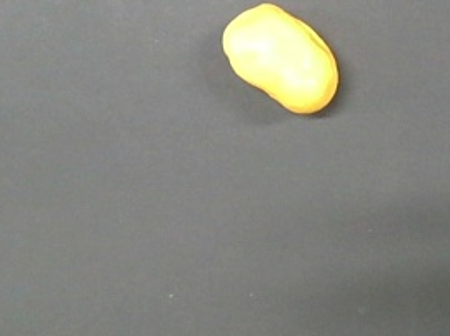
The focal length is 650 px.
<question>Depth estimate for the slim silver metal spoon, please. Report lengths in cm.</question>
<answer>not visible</answer>
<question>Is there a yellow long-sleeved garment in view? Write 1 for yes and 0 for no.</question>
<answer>0</answer>
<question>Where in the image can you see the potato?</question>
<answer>x=282, y=60</answer>
